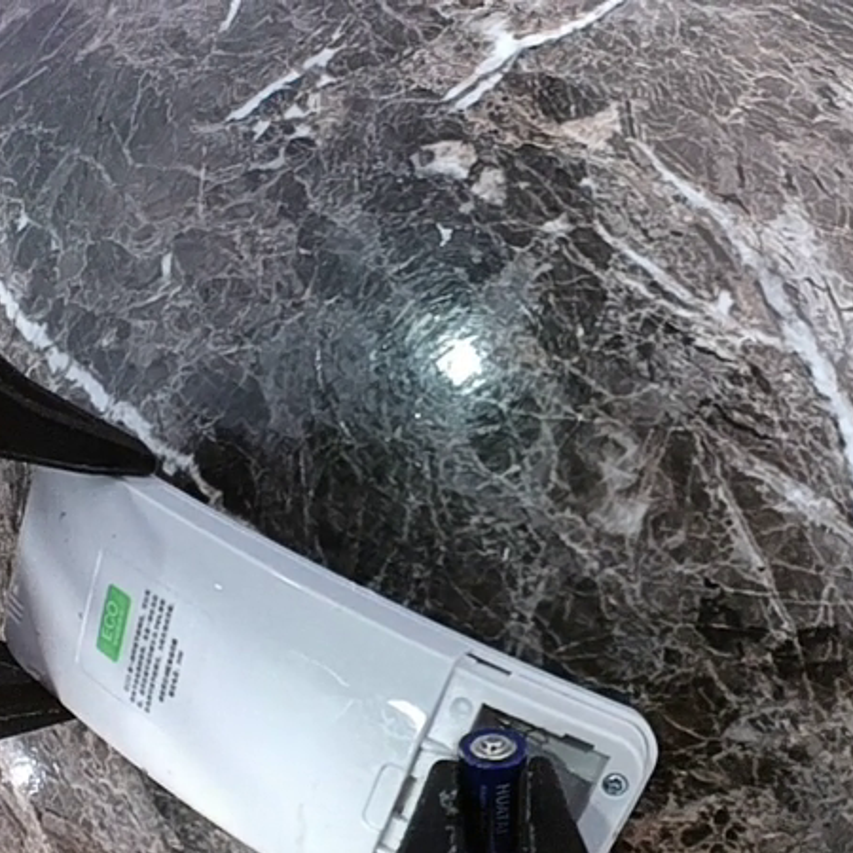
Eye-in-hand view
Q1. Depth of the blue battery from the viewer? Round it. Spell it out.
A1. nine centimetres

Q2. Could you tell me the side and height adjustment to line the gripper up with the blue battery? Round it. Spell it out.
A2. right: zero centimetres and up: one centimetre

